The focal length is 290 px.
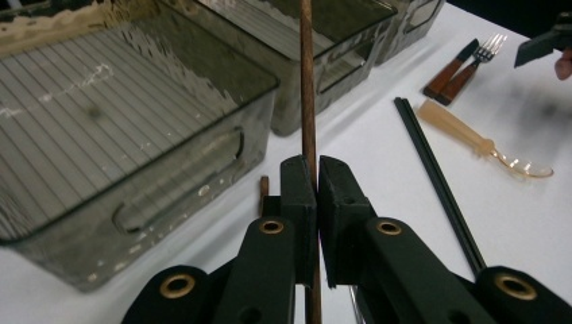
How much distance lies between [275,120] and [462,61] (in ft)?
0.945

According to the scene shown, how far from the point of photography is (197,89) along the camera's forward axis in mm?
259

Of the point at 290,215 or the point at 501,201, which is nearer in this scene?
the point at 290,215

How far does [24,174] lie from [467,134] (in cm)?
37.1

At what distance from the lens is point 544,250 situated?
0.757 feet

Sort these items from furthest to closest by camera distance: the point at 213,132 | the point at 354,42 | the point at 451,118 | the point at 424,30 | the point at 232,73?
the point at 424,30, the point at 451,118, the point at 354,42, the point at 232,73, the point at 213,132

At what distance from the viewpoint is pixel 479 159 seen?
282 millimetres

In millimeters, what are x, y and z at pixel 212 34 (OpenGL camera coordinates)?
(-52, 89, -204)

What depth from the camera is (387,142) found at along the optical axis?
277 mm

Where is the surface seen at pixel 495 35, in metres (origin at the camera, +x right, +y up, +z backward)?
(0.328, 0.197, -0.453)

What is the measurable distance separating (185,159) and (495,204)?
0.257m

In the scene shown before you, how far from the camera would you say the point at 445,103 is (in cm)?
32.3

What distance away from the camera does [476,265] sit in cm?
21.0

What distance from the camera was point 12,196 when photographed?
0.628 feet

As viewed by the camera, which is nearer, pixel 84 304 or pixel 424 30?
pixel 84 304

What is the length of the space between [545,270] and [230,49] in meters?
0.284

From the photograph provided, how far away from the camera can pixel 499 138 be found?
1.007 feet

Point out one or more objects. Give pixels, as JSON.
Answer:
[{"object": "brown chopstick", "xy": [308, 95]}]
